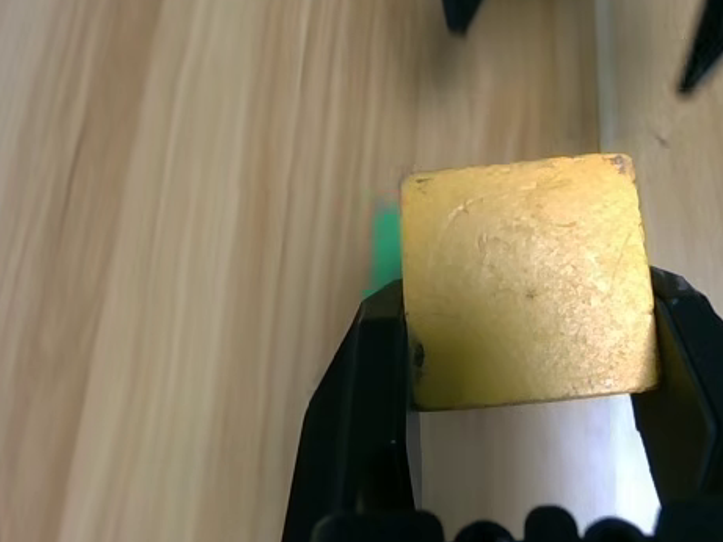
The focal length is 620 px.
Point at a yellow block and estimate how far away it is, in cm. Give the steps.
Location: (530, 296)
Edge pixels: (403, 294), (648, 270)
Apparent size = sqrt((648 - 403)**2 + (294 - 270)**2) = 246 px
True size ~ 4.1 cm
Depth = focal length * true size / apparent size = 620 * 4.1 / 246 = 10.3 cm
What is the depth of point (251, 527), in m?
0.235
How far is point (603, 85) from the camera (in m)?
0.274
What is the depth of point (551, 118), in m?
0.273
